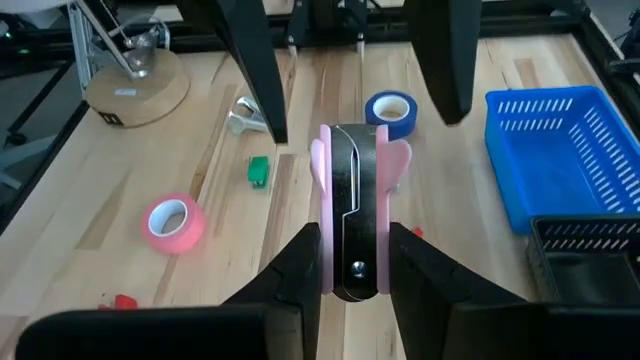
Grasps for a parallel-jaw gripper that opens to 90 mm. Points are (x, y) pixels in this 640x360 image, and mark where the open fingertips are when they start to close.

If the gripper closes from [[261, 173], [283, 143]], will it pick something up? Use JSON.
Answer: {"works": false, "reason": "finger_hits_object"}

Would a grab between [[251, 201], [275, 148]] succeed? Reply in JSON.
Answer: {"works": true}

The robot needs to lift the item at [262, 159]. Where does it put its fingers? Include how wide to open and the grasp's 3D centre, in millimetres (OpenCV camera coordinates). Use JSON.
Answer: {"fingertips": [[244, 174], [276, 172]], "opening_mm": 40, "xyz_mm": [-76, -8, 385]}

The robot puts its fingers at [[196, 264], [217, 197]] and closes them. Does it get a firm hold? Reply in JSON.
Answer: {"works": false, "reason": "slips"}

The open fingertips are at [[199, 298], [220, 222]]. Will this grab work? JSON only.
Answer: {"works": false, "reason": "misses"}

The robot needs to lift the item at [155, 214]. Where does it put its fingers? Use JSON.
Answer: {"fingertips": [[147, 253], [206, 200]]}

